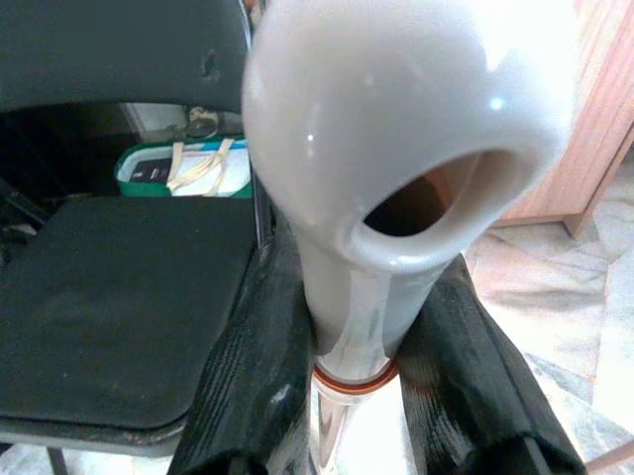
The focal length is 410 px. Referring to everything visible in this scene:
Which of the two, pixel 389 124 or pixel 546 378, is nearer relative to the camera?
pixel 389 124

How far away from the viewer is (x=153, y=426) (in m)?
0.417

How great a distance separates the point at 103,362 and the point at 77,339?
5.5cm

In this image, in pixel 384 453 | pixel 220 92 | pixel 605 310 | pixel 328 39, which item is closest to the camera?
pixel 328 39

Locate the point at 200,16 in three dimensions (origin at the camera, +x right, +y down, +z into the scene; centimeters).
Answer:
(-13.1, -24.3, 44.6)

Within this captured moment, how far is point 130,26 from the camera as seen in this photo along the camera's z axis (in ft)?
1.523

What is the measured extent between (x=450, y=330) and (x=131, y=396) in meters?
0.468

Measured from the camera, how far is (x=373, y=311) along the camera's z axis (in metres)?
0.062

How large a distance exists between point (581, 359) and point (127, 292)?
874mm

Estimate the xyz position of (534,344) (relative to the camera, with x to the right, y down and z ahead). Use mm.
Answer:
(462, 234, 865)

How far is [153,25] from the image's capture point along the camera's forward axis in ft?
1.506

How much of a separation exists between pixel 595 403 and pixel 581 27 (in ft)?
2.257

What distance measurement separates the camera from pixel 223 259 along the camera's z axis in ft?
1.855

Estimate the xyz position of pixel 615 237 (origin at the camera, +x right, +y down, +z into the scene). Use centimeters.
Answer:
(76.8, 0.2, 104.3)

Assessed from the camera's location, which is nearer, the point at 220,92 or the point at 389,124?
the point at 389,124

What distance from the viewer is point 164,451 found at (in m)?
0.416

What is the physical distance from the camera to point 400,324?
0.068 metres

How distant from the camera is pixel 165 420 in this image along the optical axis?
0.420 meters

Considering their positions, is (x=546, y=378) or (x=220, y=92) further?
(x=546, y=378)

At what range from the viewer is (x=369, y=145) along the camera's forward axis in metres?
0.053

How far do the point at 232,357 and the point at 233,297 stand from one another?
47.1cm

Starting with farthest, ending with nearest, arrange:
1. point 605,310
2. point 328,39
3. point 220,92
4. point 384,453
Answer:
point 605,310
point 384,453
point 220,92
point 328,39

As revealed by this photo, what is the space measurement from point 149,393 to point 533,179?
47.4 cm
